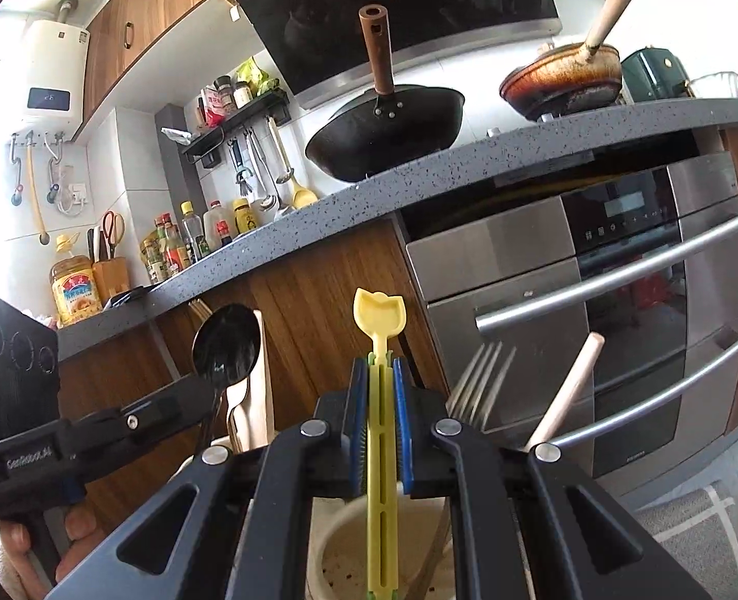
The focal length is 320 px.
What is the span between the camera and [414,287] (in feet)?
1.245

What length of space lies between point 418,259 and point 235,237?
0.753 meters

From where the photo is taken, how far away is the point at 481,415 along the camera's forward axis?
403mm

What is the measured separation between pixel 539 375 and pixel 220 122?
3.496 feet

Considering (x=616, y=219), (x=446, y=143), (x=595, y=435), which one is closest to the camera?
(x=616, y=219)

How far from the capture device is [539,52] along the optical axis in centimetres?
47.8

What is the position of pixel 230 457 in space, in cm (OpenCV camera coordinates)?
(-3.5, 4.0, 6.7)

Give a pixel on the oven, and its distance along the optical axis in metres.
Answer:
(614, 314), 0.327 metres

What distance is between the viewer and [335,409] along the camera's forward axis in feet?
0.314

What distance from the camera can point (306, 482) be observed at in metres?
0.065

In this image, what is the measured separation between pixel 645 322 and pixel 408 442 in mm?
443

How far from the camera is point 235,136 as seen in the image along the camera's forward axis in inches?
34.98

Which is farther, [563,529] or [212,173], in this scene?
[212,173]

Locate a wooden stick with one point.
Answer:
(567, 390)

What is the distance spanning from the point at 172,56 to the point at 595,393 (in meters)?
1.357

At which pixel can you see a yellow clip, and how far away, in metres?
[381,416], 0.104 metres

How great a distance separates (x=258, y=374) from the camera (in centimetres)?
14.6

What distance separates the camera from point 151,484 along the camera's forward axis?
1.217 ft

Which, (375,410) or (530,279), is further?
(530,279)

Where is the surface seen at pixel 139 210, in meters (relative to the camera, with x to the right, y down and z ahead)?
(-0.757, -0.288, 0.813)
